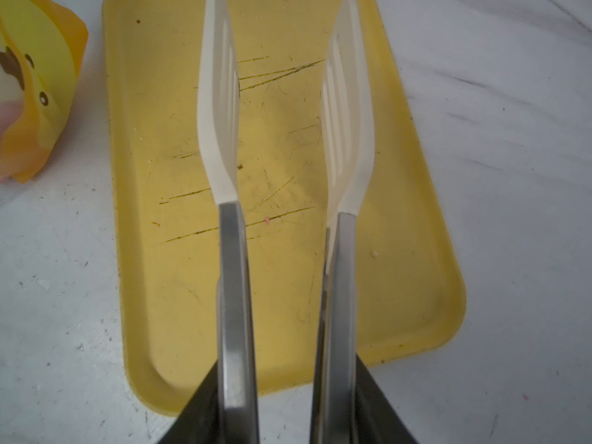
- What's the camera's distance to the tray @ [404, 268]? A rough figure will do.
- ~0.18 m
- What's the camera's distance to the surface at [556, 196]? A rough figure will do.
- ~0.21 m
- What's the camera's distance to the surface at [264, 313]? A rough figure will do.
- ~0.17 m
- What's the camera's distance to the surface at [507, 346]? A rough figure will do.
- ~0.18 m
